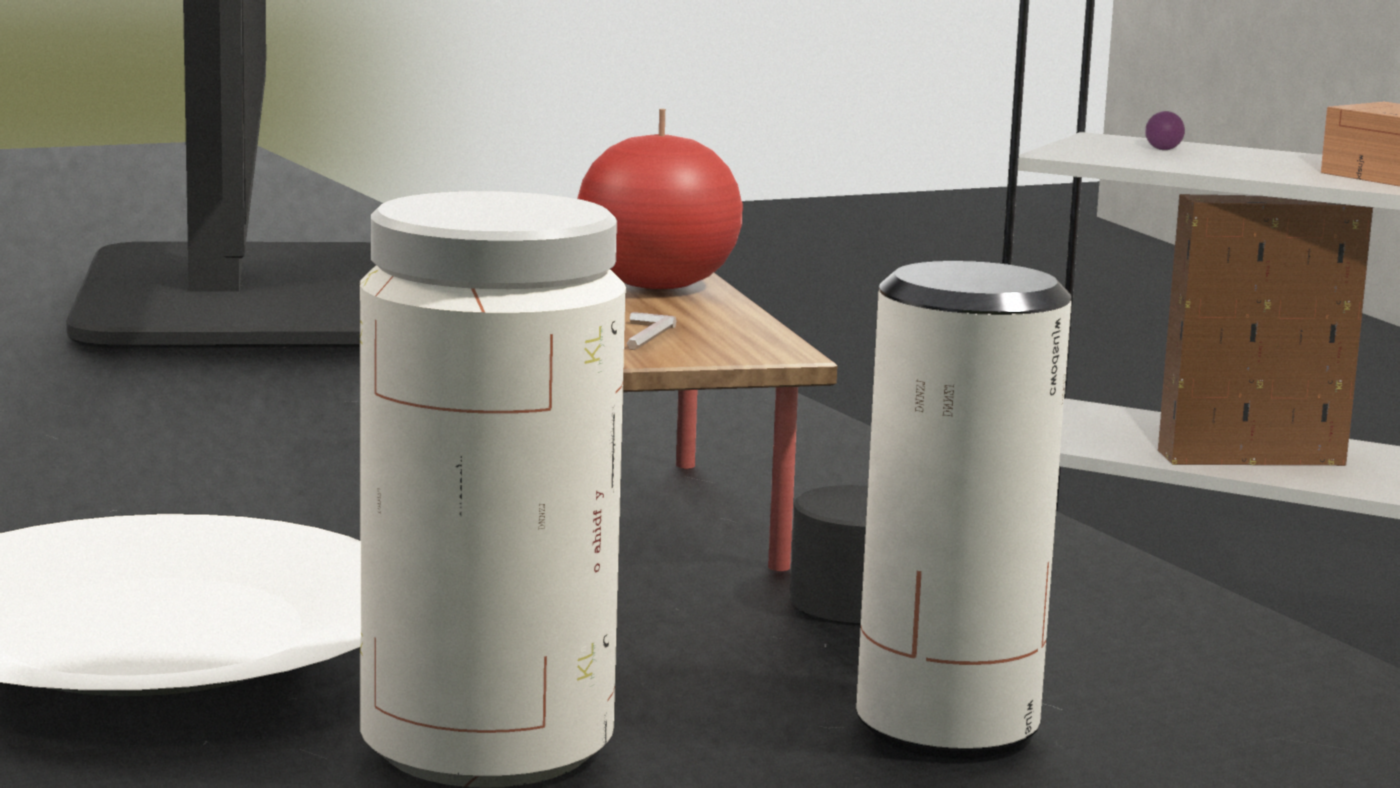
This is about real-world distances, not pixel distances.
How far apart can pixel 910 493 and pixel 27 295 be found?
700 millimetres

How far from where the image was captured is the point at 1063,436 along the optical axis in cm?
262.4

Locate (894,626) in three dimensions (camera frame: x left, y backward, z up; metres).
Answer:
(-0.054, -0.665, -0.065)

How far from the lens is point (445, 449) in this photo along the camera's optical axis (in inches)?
24.12

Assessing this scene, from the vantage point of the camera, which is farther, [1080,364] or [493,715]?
[1080,364]

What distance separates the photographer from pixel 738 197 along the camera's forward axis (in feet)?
2.95

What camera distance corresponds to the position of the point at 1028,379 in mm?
643

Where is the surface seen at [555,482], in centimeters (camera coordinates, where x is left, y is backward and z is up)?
(3.8, -61.9, -2.3)

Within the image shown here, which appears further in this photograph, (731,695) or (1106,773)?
(731,695)

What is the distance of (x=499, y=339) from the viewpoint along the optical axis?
60.5 centimetres

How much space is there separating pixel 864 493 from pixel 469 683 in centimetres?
21.3

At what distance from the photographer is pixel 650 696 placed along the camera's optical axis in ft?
2.33

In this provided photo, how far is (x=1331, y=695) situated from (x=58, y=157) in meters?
1.16

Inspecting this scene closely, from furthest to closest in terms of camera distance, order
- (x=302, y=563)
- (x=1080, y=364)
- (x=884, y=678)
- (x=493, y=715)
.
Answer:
(x=1080, y=364) → (x=302, y=563) → (x=884, y=678) → (x=493, y=715)

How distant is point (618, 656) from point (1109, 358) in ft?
12.51

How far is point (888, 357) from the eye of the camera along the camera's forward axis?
0.65 m

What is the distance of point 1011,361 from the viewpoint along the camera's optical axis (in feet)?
2.10
